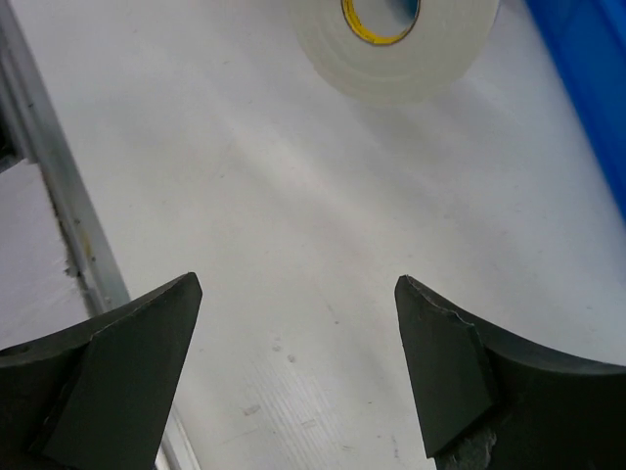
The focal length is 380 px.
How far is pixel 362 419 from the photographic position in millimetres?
295

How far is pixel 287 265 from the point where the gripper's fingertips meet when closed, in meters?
0.20

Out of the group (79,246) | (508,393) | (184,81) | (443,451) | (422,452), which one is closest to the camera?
(508,393)

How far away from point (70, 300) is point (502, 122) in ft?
1.45

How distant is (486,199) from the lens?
0.33m

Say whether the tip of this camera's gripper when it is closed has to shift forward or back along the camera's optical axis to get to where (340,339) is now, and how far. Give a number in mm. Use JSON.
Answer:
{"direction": "forward", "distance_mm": 167}

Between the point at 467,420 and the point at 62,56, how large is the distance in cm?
60.1

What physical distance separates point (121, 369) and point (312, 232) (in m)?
0.27

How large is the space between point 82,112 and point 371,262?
38.3cm

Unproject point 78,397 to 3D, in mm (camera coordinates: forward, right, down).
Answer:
(74, -46, 31)

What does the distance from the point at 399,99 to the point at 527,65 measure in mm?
244

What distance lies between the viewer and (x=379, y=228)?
0.34 m

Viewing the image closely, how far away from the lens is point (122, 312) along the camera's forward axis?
10.3 centimetres

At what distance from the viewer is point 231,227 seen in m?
0.37

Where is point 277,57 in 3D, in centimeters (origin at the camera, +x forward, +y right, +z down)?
(42.0, -4.0, -20.2)

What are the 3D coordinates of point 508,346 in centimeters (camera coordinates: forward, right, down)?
(8.2, 4.2, 2.3)

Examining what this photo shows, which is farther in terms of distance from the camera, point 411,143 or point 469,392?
point 411,143

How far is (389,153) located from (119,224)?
27.9 centimetres

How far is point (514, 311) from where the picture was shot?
11.77 inches

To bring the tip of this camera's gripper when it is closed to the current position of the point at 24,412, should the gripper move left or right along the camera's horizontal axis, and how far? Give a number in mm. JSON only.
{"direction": "left", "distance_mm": 40}

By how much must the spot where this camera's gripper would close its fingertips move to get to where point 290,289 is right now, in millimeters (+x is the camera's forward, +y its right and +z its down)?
(187, -14, 26)

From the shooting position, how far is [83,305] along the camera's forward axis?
1.200ft

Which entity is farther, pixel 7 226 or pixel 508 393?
pixel 7 226

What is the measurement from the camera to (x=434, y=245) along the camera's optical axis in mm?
326

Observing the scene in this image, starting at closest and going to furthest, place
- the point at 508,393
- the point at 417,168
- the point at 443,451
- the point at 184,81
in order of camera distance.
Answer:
1. the point at 508,393
2. the point at 443,451
3. the point at 417,168
4. the point at 184,81

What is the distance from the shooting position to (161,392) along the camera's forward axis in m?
0.12

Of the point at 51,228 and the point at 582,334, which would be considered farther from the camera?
the point at 51,228
